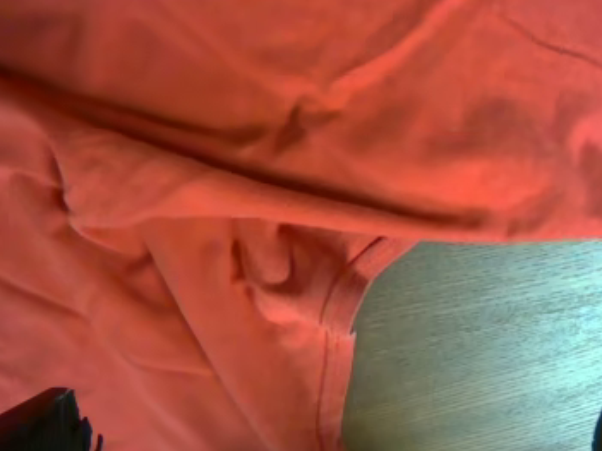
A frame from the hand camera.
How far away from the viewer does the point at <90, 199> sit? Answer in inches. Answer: About 10.9 inches.
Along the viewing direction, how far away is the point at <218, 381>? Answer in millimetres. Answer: About 301 millimetres.
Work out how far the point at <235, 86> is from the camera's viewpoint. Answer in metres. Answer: About 0.261 metres.
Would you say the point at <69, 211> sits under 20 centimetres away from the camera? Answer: No.
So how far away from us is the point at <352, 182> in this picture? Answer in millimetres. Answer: About 269 millimetres.
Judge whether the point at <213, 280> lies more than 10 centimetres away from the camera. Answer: Yes.
